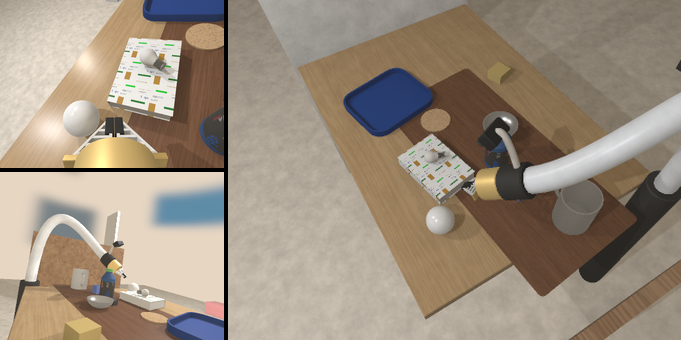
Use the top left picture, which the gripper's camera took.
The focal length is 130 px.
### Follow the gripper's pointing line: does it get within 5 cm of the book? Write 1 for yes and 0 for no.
0

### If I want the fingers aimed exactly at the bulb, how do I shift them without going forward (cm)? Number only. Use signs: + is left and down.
[-7.2, -5.3]

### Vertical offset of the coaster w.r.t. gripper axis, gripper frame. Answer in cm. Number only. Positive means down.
-8.6

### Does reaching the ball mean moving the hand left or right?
left

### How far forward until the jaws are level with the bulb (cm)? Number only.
10.9

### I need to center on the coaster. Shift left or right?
right

